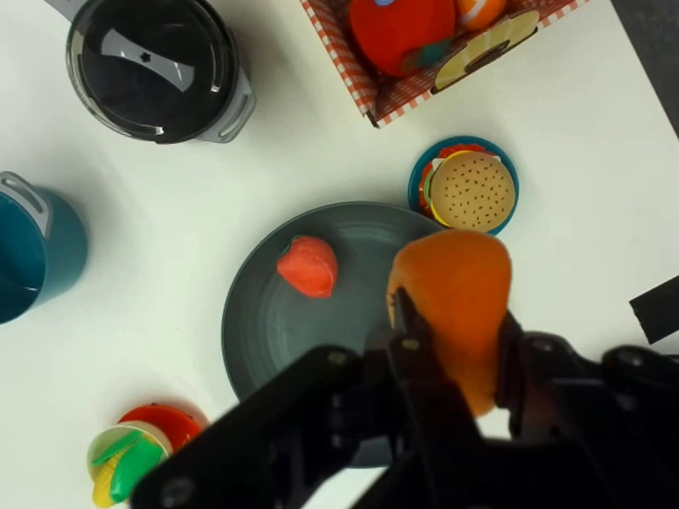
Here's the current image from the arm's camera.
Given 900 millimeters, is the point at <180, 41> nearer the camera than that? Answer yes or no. Yes.
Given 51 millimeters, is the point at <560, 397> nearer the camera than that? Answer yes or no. No.
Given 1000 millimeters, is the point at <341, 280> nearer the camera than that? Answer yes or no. Yes.
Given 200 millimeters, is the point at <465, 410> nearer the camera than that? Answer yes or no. Yes.
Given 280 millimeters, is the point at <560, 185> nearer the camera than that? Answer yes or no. No.
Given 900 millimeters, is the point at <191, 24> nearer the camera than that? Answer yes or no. Yes.
